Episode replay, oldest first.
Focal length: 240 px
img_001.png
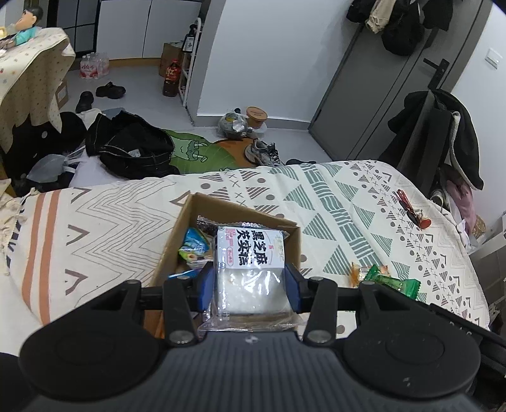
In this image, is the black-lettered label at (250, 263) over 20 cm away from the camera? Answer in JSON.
{"result": false}
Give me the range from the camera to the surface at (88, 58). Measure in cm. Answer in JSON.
{"result_cm": 131.2}
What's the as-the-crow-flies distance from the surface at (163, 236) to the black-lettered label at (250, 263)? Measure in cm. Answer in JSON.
{"result_cm": 24.5}
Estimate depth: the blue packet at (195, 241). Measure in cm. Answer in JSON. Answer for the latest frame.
{"result_cm": 32.1}
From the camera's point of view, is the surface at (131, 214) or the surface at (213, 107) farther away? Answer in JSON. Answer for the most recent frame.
{"result": "surface at (213, 107)"}
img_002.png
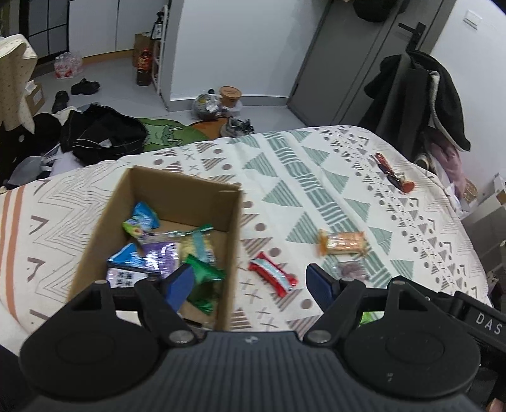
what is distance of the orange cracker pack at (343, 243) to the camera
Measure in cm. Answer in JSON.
{"result_cm": 37.0}
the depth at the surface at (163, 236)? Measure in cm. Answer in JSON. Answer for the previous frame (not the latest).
{"result_cm": 34.4}
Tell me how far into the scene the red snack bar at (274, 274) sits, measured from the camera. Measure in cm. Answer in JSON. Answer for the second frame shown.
{"result_cm": 31.4}
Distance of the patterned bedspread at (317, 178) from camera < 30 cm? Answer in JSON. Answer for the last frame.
{"result": false}
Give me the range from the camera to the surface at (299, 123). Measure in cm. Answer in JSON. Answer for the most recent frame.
{"result_cm": 158.4}
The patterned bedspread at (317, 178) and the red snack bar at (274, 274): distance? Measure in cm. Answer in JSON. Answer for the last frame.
{"result_cm": 26.2}
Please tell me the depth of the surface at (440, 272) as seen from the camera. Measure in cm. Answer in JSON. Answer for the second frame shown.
{"result_cm": 40.3}
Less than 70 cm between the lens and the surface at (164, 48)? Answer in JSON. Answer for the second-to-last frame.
{"result": false}
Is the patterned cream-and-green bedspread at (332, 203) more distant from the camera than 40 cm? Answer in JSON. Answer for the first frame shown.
{"result": true}
